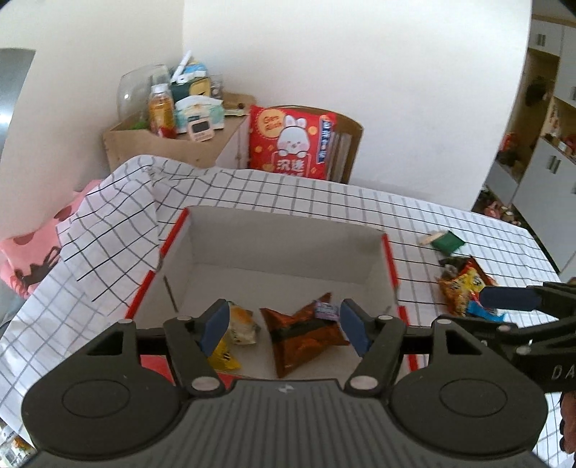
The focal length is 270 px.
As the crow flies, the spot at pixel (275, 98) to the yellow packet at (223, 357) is 110 centimeters.
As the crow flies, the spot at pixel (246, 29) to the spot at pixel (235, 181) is 79 centimeters.
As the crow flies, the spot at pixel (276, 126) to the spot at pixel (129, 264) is 82 centimeters.
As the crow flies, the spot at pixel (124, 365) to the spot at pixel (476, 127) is 151 centimeters.
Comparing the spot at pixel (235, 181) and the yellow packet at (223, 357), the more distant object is the spot at pixel (235, 181).
